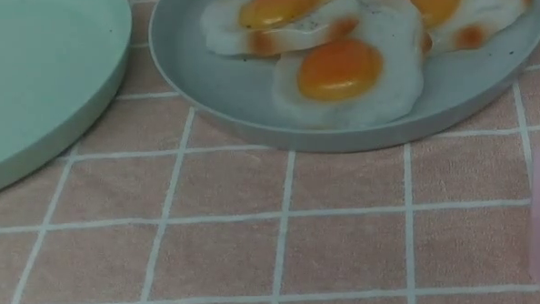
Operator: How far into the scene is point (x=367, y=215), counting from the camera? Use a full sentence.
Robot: By my estimate, point (x=367, y=215) is 321 mm from the camera.
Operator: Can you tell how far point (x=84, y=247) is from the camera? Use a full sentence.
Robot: In this image, the depth of point (x=84, y=247) is roughly 330 mm.
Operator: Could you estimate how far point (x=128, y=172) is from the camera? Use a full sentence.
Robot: The depth of point (x=128, y=172) is 357 mm.
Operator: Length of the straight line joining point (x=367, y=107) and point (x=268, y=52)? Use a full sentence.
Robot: The actual distance between point (x=367, y=107) and point (x=268, y=52) is close to 63 mm.
